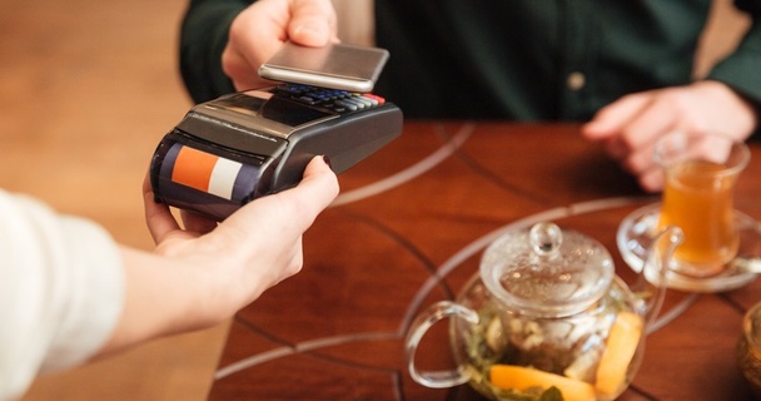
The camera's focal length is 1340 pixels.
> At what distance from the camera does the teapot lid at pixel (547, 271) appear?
Estimated at 80.5 cm.
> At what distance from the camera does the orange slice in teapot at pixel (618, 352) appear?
Estimated at 80.9 cm.
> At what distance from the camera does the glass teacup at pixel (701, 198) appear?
Estimated at 92.8 cm.
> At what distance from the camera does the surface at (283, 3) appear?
Estimated at 91.3 cm.
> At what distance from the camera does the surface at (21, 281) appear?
Estimated at 60.5 cm.
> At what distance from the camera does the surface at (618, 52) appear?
Estimated at 120.8 cm.
